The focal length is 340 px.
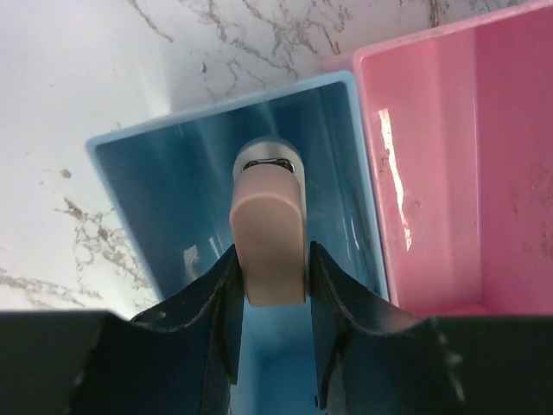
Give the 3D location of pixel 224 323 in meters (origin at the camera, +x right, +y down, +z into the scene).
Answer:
(-0.014, 0.028, 0.082)

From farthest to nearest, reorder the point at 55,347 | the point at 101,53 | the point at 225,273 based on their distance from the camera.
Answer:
the point at 101,53
the point at 225,273
the point at 55,347

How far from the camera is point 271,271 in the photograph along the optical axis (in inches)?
4.82

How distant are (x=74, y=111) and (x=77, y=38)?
0.03 m

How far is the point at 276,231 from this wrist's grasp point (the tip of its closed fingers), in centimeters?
3.8

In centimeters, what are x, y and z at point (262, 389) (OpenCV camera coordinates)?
(-1.1, 10.4, 19.3)

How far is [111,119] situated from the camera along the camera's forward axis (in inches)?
6.12

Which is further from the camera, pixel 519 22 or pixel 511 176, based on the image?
pixel 511 176

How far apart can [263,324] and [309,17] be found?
0.16m

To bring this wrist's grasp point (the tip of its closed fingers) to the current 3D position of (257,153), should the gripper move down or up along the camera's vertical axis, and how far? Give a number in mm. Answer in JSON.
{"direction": "up", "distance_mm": 39}

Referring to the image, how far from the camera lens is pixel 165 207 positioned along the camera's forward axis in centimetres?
12.2

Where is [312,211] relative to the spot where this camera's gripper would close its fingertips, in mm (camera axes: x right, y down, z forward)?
(18, -17, 26)

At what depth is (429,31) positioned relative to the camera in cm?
14.5

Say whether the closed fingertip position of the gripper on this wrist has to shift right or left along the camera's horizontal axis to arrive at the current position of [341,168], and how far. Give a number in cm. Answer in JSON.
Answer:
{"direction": "right", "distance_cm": 3.1}

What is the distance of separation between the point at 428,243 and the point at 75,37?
19.8cm

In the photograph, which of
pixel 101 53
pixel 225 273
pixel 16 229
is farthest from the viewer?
pixel 16 229

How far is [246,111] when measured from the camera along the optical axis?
155mm

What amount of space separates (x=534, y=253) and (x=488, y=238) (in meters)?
0.03

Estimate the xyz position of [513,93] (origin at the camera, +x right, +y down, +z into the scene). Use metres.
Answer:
(0.094, -0.047, 0.136)

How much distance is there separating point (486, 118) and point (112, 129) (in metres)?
0.17

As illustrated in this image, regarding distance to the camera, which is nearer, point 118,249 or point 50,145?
point 50,145

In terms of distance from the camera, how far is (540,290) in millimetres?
149

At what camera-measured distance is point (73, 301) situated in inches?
7.53

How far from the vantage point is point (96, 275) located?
18.6cm

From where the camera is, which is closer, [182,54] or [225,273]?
[225,273]

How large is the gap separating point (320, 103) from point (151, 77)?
0.08 metres

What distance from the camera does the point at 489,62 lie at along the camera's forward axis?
14.6 centimetres
